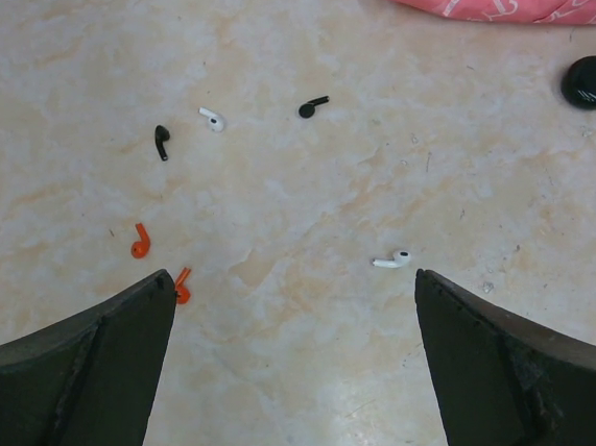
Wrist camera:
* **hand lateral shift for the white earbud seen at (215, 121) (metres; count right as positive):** -0.077
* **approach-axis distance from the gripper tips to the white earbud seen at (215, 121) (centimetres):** 24.2
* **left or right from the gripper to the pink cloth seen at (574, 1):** right
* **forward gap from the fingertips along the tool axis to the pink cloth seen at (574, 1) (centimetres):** 29.2
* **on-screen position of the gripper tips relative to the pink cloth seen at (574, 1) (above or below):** below
